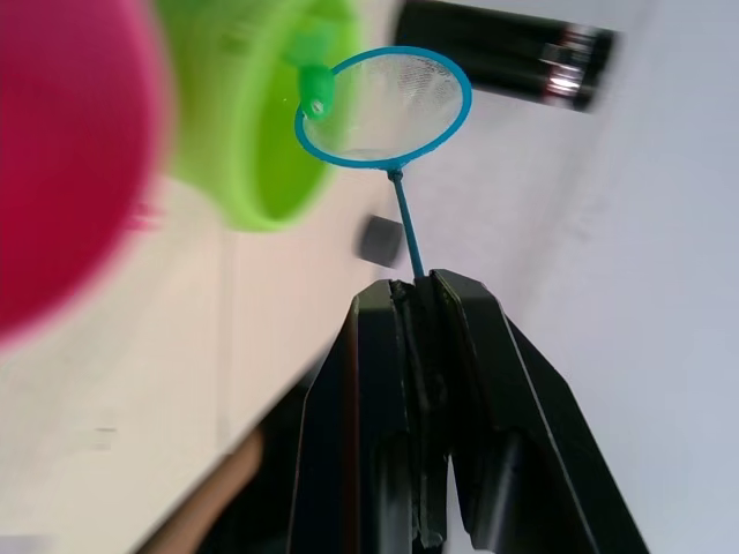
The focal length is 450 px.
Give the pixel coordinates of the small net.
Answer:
(387, 104)

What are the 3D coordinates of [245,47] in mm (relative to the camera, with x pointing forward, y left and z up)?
(151, 42, 77)

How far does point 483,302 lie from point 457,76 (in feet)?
0.497

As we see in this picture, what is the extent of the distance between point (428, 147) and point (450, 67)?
1.62 inches

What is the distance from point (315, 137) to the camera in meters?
0.181

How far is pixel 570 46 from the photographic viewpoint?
15.40 inches

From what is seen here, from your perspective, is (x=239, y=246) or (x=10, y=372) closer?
(x=10, y=372)

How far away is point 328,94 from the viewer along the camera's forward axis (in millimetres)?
184

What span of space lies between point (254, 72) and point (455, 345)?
0.132m

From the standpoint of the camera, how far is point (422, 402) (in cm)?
6.4

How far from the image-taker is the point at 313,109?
18.5 cm

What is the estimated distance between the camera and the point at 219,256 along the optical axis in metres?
0.289

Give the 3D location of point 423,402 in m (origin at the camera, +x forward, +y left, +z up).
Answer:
(0.064, -0.008, -0.018)

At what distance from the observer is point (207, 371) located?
334 mm

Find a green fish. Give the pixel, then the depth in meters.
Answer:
(314, 89), 0.177 meters

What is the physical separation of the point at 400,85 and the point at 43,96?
127 mm

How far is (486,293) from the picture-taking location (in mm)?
75
